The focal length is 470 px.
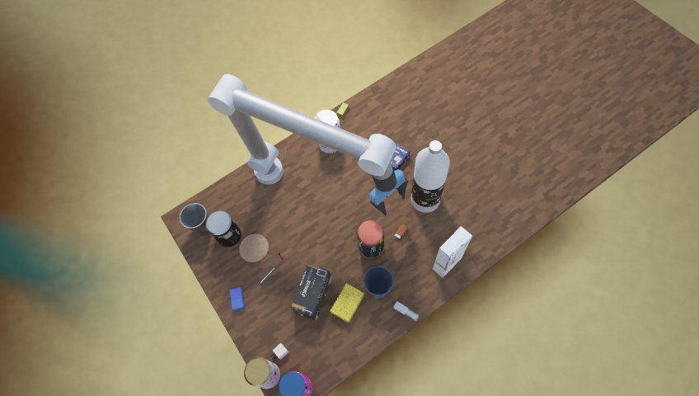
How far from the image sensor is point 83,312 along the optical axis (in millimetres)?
2028

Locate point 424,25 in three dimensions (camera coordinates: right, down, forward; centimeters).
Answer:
(41.6, -95.2, 258.8)

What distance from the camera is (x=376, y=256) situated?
1.338 metres

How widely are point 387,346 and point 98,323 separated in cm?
139.5

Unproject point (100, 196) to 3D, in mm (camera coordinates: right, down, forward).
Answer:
(-1203, -6, 2265)

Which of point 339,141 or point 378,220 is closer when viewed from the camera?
point 339,141

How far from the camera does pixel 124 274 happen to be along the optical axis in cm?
208.9

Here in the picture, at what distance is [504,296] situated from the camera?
76.24 inches

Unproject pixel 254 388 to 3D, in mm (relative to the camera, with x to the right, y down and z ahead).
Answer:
(-375, 749, 1851)

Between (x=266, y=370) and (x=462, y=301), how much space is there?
1046mm

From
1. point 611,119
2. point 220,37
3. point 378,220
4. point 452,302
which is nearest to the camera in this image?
point 378,220

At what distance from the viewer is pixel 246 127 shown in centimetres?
124.0

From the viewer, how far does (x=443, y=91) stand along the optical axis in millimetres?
1593

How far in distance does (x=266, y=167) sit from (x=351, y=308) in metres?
0.477

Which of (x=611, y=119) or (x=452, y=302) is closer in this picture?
(x=611, y=119)

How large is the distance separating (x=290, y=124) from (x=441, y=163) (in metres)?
0.387

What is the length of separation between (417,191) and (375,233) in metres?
0.176

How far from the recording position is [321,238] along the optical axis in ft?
4.585

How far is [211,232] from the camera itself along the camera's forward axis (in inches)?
51.54

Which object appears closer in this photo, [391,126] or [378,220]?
[378,220]

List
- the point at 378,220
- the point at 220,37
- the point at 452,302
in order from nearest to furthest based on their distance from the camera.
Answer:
the point at 378,220 < the point at 452,302 < the point at 220,37

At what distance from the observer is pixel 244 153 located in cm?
231.5

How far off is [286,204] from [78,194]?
1.391 meters
